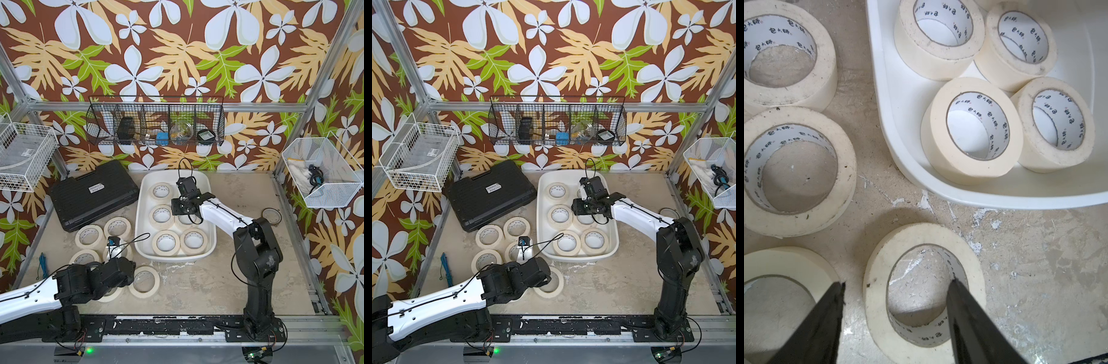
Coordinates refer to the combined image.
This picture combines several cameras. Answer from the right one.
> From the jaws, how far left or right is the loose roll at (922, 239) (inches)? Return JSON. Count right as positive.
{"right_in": 0.8}
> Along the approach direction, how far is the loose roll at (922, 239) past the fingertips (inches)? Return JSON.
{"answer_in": 3.4}
